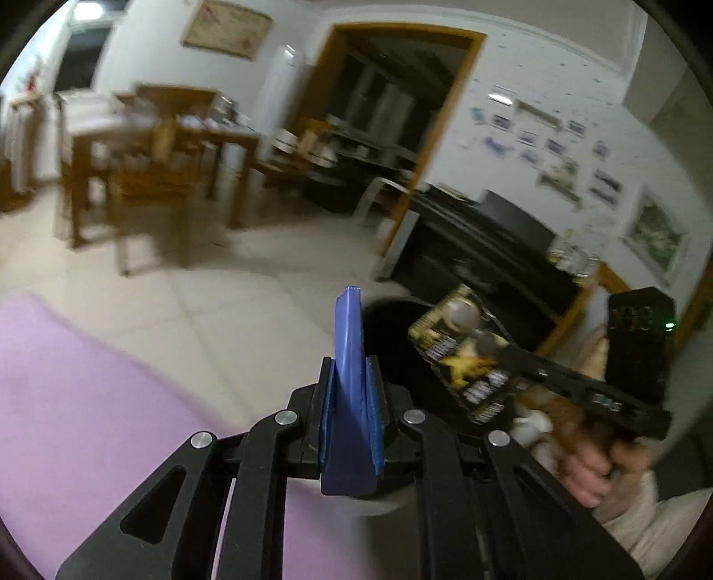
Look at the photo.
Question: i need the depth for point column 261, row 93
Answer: About 107 inches.

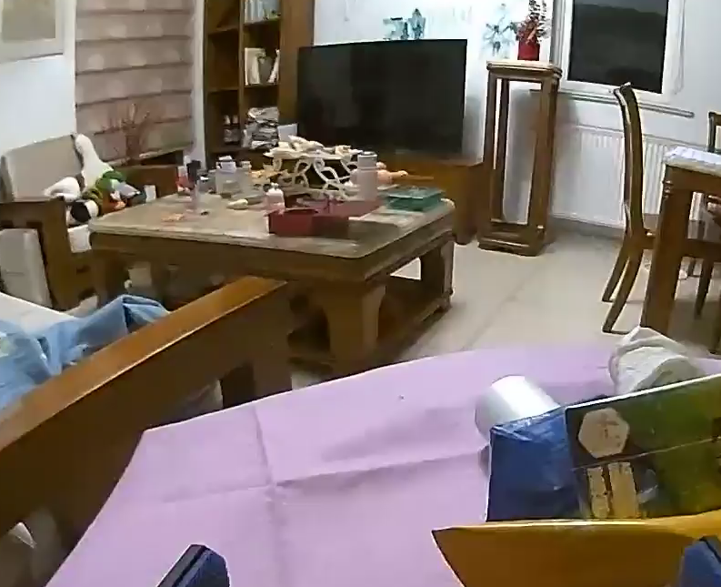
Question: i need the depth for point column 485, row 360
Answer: About 14 inches.

